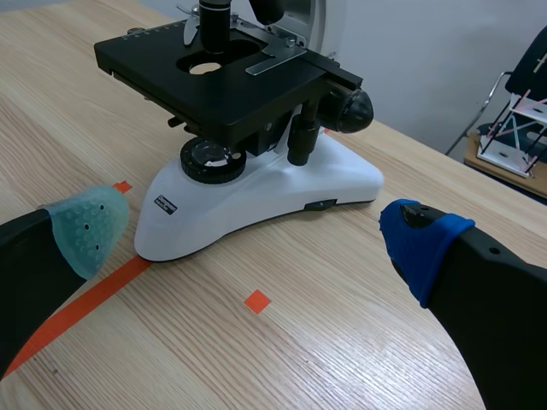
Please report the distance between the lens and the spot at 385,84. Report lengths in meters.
The spot at 385,84 sits about 1.373 m away.
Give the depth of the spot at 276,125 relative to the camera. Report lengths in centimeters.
I'd say 34.1 cm.
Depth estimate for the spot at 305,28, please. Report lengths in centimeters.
The depth is 30.5 cm.
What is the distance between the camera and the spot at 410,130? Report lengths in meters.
Maybe 1.447 m.
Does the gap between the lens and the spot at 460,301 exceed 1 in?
yes
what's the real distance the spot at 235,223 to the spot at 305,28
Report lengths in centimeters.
The distance is about 19.9 cm.
